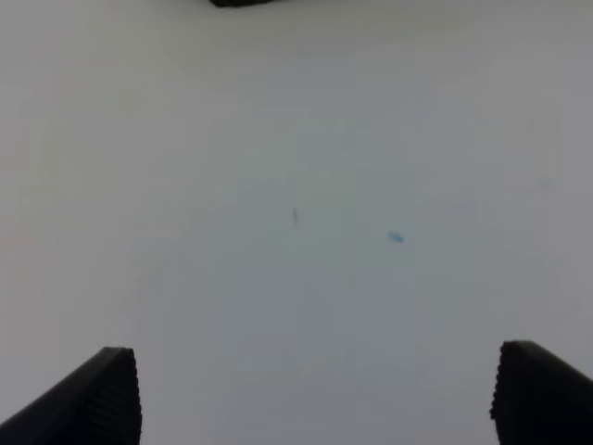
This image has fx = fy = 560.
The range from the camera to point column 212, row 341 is 0.348 m.
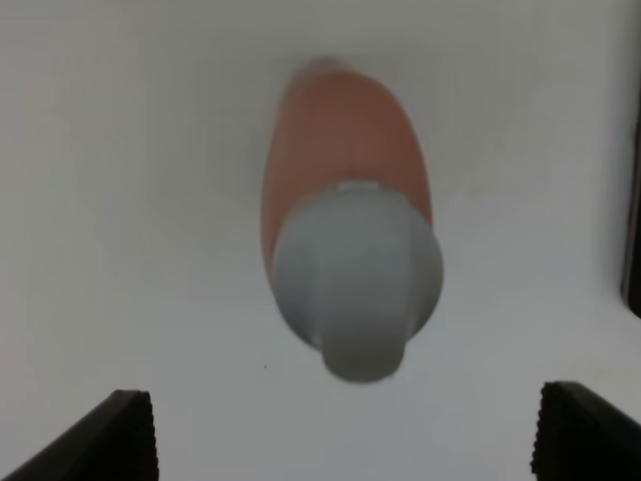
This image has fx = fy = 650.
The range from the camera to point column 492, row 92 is 0.195 m.
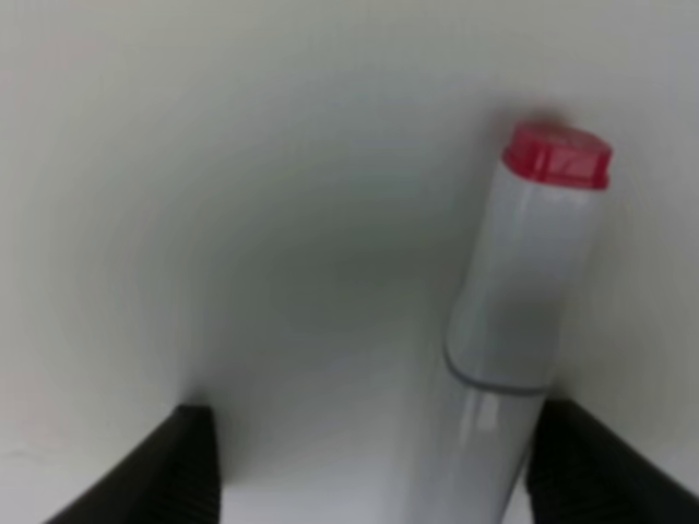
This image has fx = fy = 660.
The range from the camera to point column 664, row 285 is 0.112 m.
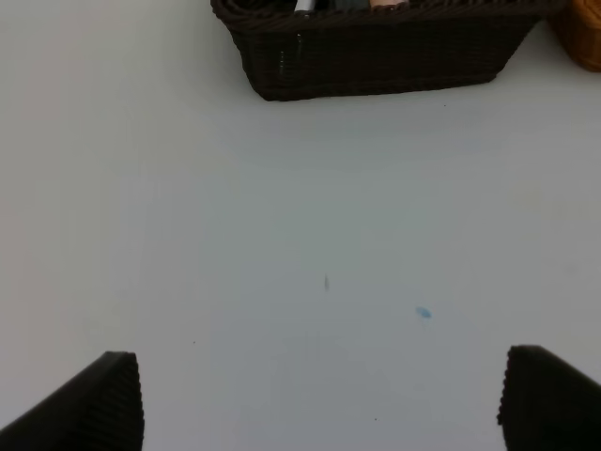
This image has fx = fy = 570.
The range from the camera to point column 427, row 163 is 0.496 m.
